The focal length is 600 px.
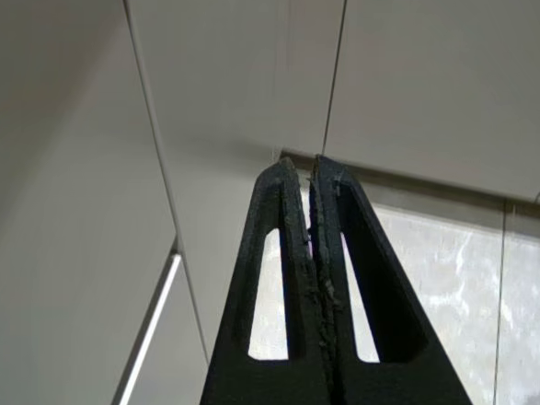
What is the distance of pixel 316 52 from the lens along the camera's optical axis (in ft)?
2.456

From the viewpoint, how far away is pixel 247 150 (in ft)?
2.130

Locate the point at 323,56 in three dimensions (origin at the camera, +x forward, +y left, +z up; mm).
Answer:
(752, -63, 181)

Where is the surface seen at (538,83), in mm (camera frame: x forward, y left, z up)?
(712, -310, 139)

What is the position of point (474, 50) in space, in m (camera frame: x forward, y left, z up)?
(0.694, -0.230, 0.173)

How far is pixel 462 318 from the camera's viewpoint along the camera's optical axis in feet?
2.956

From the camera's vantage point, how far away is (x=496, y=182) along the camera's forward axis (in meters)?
0.881

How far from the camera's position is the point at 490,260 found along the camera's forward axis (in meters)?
0.951

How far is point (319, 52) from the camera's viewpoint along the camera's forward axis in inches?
29.44

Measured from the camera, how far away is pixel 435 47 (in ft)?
2.303

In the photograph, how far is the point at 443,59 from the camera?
0.715 metres

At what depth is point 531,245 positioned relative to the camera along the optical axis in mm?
964
